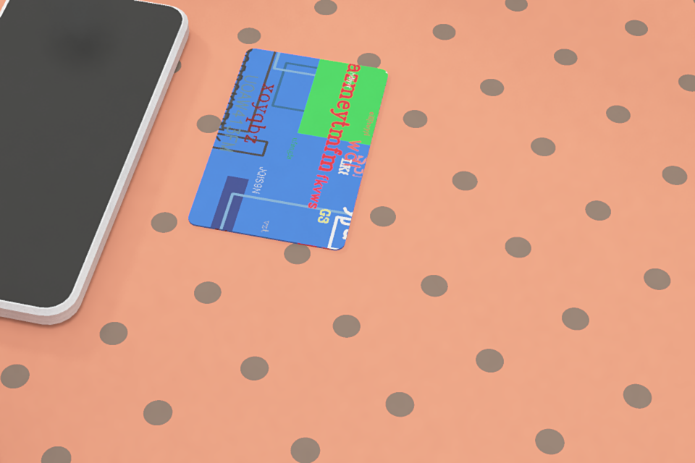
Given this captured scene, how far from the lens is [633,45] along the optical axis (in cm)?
52.9

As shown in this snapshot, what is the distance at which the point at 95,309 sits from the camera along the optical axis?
0.45 m

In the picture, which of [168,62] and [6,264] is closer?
[6,264]

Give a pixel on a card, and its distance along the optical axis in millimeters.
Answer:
(291,150), 491 millimeters

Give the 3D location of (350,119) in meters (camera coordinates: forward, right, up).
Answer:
(0.500, 0.001, 0.040)

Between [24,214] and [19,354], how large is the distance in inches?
1.98

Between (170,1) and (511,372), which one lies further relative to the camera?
(170,1)

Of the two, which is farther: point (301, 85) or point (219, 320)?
point (301, 85)

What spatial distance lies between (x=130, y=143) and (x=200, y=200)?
3.2cm

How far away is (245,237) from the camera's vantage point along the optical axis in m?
0.47

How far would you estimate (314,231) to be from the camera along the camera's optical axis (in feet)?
1.54

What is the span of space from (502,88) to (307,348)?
0.14 meters

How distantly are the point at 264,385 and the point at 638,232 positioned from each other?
0.14 meters

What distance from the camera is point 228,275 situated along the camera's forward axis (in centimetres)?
45.8

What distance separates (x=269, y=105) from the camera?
0.50 m

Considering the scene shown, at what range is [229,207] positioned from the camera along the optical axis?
47.4 centimetres

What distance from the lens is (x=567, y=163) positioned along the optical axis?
1.611ft

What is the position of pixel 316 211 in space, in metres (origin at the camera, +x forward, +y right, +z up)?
(0.474, -0.010, 0.007)
